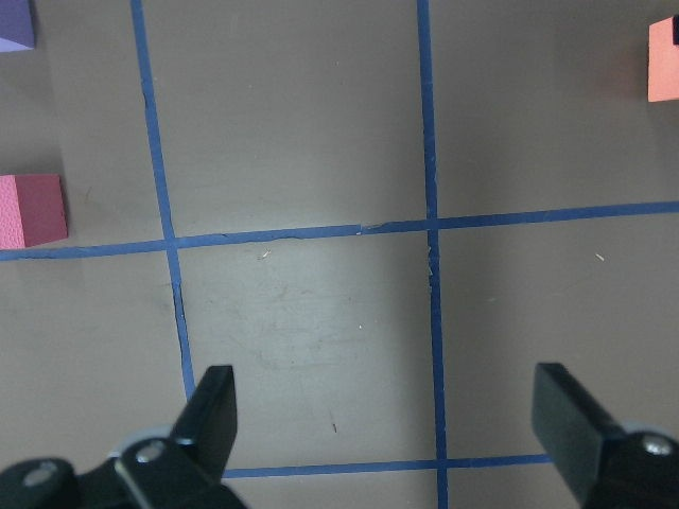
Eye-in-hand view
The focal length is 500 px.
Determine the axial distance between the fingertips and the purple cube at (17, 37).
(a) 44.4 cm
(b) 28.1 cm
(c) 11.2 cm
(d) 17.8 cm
(b) 28.1 cm
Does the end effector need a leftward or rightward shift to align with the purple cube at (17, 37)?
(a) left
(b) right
(a) left
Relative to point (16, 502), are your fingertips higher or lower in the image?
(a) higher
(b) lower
(a) higher
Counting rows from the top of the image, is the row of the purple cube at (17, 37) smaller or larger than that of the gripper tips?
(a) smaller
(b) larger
(a) smaller
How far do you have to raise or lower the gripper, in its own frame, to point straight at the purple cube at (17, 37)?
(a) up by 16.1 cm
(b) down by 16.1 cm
(a) up by 16.1 cm
